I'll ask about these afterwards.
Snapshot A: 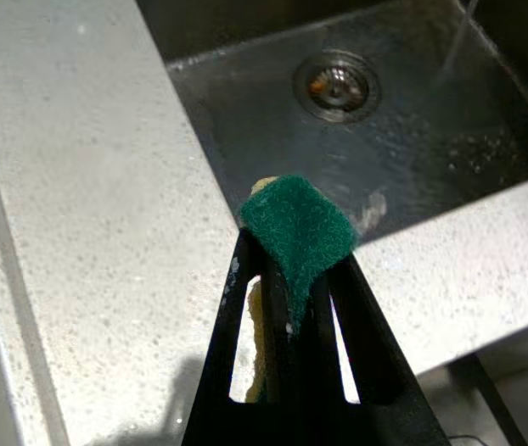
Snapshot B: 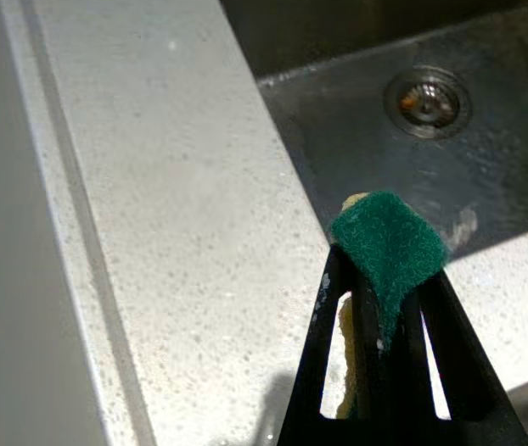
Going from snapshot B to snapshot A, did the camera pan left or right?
right
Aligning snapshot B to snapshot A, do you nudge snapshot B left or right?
left
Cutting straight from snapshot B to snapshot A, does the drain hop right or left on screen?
left
